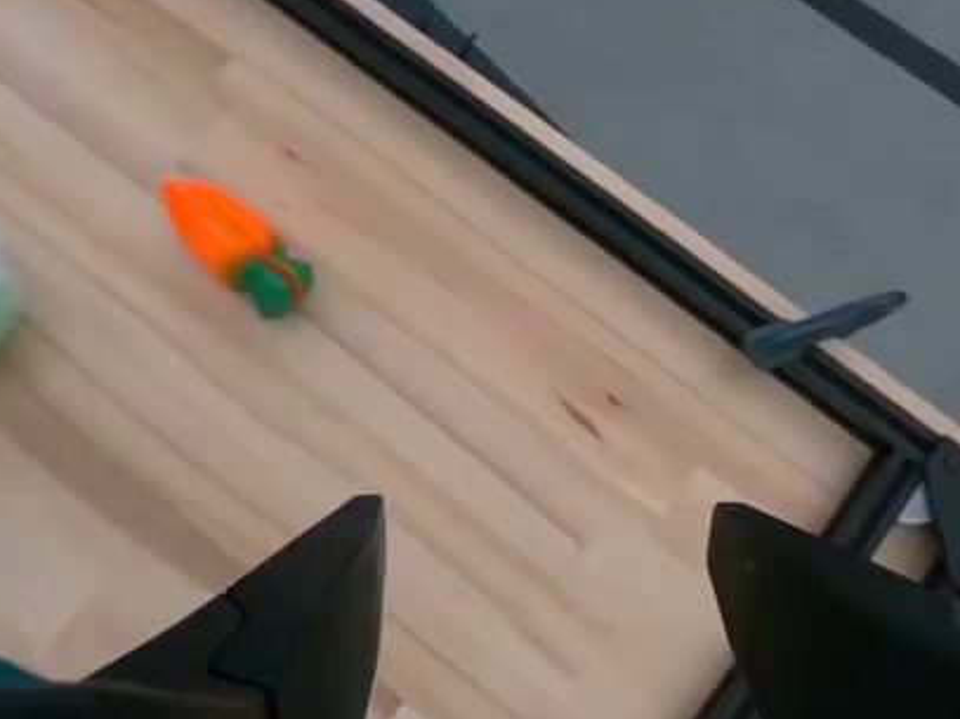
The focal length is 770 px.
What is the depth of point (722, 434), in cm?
40.1
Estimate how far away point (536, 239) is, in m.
0.42
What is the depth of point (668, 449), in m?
0.40
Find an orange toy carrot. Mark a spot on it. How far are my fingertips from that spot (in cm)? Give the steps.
Where the fingertips would meet: at (540, 534), depth ≈ 10.9 cm
Orange toy carrot: at (222, 229), depth ≈ 38.3 cm
Forward = object depth - fingertip depth = 38.3 - 10.9 = 27.4 cm
Right of the fingertips ≈ -13.1 cm
Down from the fingertips ≈ -10.5 cm
Straight-line distance = √(forward² + right² + down²) = √(27.4² + (-13.1)² + (-10.5)²) = 32.1 cm
